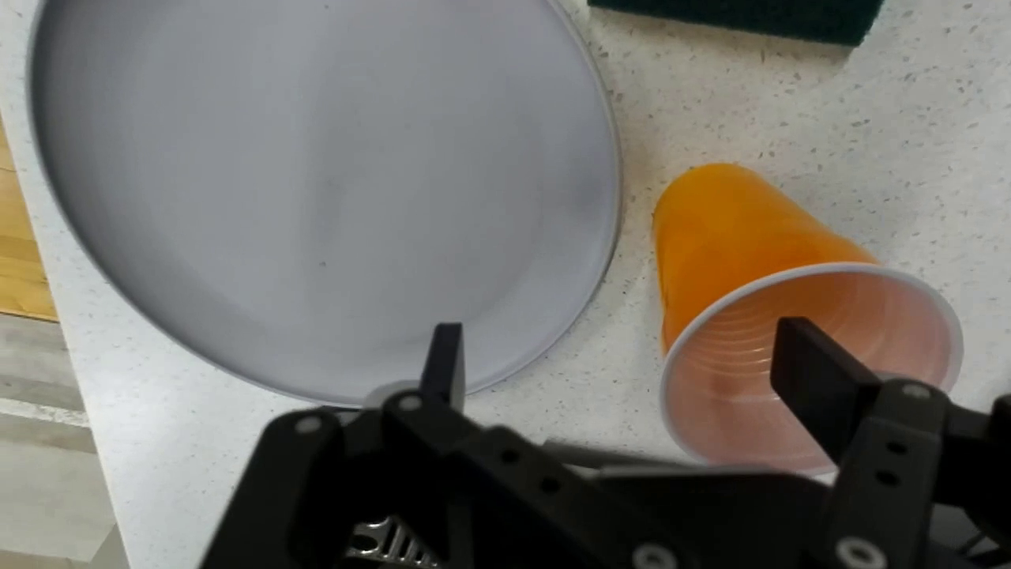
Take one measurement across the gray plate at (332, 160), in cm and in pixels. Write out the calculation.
True size ≈ 25.9 cm
Edge pixels: (59, 202), (619, 202)
Apparent size = 619 - 59 = 560 px
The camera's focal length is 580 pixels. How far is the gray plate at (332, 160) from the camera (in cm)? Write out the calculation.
Depth = focal length * true size / apparent size = 580 * 25.9 / 560 = 26.8 cm
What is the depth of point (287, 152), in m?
0.271
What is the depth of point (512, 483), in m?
0.086
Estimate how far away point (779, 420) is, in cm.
20.3
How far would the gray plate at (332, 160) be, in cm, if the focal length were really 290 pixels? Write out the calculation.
Depth = focal length * true size / apparent size = 290 * 25.9 / 560 = 13.4 cm
